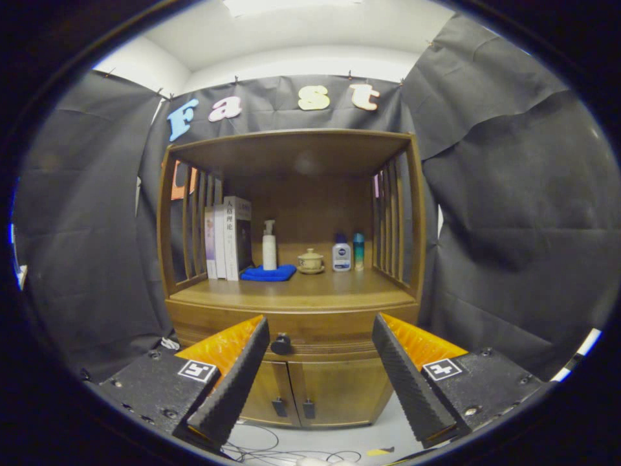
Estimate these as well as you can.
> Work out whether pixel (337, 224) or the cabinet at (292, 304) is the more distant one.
pixel (337, 224)
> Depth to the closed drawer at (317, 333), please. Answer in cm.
36.2 cm
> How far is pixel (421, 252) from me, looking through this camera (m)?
0.358 m
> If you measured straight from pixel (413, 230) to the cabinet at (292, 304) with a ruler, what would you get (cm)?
29.9 cm
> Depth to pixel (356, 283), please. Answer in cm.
53.2 cm
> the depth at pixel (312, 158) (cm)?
54.0 cm
